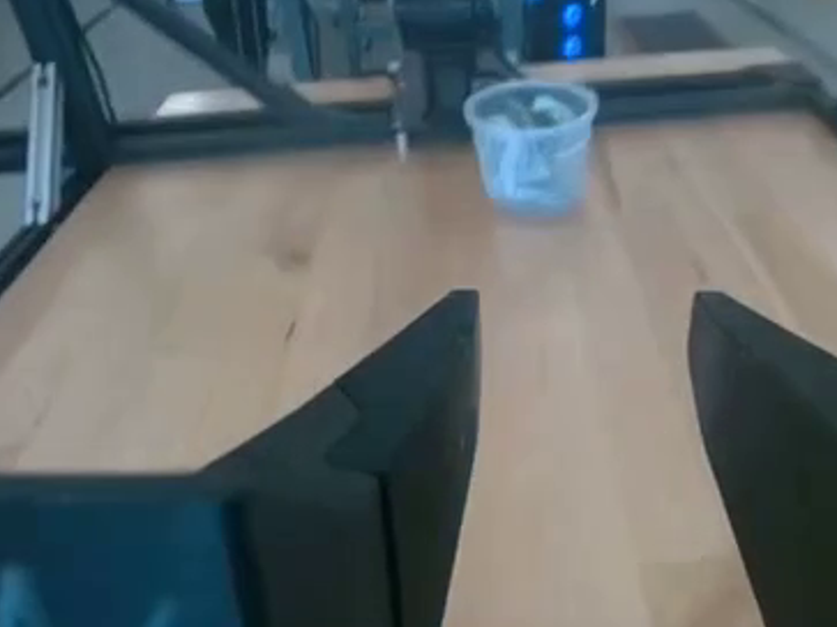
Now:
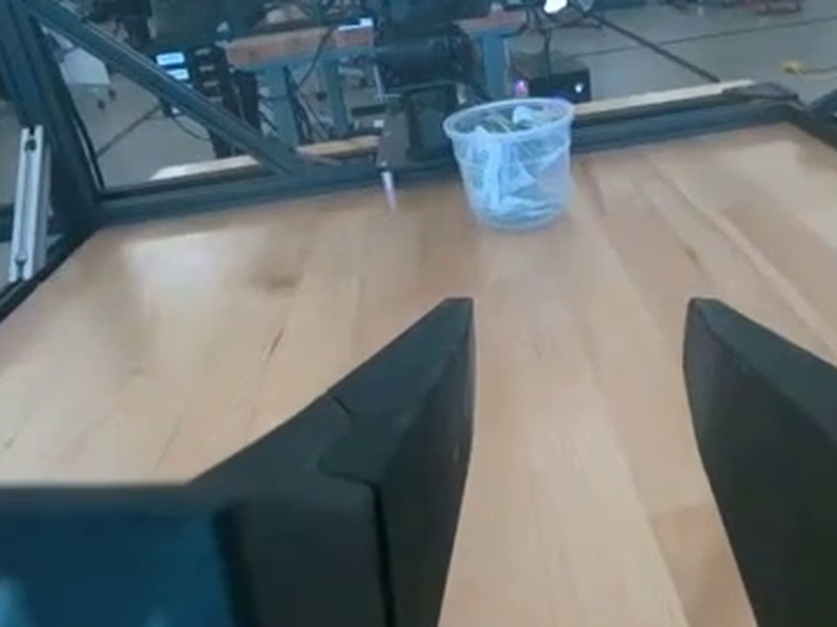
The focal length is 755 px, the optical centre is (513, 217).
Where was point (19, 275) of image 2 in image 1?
[35, 218]
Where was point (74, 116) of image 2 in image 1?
[86, 51]
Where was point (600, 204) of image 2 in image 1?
[615, 195]
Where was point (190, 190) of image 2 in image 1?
[203, 132]
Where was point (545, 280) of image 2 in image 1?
[555, 283]
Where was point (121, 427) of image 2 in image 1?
[145, 414]
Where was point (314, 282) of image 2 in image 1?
[329, 260]
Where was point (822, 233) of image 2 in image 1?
[829, 257]
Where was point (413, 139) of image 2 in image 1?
[430, 101]
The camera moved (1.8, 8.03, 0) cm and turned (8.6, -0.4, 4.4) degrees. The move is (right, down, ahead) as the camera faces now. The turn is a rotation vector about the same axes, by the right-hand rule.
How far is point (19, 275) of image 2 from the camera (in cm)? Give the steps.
Same point in image 1: (35, 218)
Lens distortion: small
Without the rotation = (35, 218) rotated by (-8.6, 0.4, -4.4) degrees = (41, 369)
Disparity in y = 369 - 275 = 94 px
Pixels from centre = 369 - 217 = 152 px
Depth = (focal length × move down - pixels from centre × move ahead) / disparity = (755 × 8.03 - 152 × 0) / 94 = (6062.65 - 0) / 94 = 6062.65 / 94 = 64.5 cm
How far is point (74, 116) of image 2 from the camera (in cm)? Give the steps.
Same point in image 1: (86, 51)
Lens distortion: small
Without the rotation = (86, 51) rotated by (-8.6, 0.4, -4.4) degrees = (94, 199)
Disparity in y = 199 - 116 = 83 px
Pixels from centre = 199 - 217 = -18 px
Depth = (focal length × move down - pixels from centre × move ahead) / disparity = (755 × 8.03 - (-18) × 0) / 83 = (6062.65 - 0) / 83 = 6062.65 / 83 = 73.0 cm
